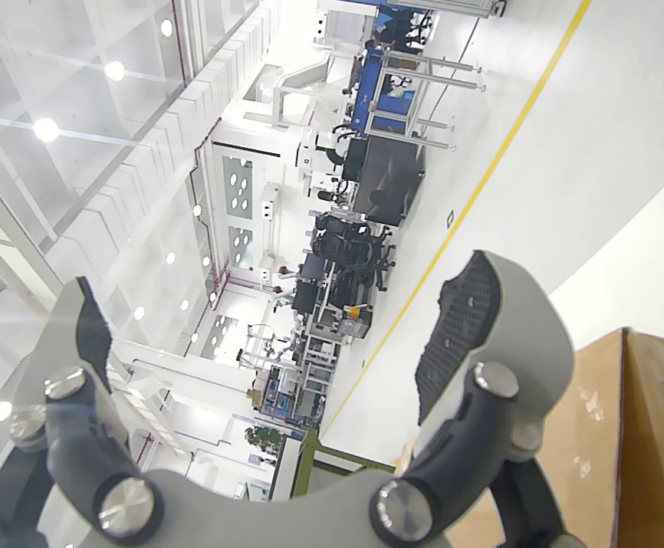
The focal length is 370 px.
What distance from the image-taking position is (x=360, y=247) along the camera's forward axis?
202.84 inches

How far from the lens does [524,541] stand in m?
0.073

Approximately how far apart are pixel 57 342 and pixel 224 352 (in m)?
6.629

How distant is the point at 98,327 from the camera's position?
0.312 feet

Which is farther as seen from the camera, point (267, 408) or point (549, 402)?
point (267, 408)

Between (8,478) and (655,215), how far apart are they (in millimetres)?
510

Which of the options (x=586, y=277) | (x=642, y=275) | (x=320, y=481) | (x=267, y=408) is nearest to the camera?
(x=642, y=275)

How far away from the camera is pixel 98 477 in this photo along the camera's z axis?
5.9 centimetres

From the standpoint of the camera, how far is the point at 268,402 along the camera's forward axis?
6199 millimetres

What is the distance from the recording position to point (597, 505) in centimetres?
16.9

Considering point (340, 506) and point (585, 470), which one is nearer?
point (340, 506)

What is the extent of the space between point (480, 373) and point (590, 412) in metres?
0.159

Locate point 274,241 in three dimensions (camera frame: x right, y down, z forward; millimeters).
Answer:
(-1052, -558, 6274)

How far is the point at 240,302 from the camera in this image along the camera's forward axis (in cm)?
639.3

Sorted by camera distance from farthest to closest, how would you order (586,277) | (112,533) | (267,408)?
(267,408), (586,277), (112,533)

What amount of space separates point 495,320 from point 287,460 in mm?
2122

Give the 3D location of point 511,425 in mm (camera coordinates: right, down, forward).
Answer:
(33, 29, 73)

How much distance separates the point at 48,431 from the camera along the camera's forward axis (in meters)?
0.066

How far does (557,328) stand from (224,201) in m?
6.488

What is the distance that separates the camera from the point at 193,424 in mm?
6462

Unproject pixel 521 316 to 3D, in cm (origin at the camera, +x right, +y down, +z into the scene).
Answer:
(4.1, 0.9, 8.5)

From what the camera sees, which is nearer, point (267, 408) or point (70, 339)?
point (70, 339)

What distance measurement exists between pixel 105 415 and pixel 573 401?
0.225 meters
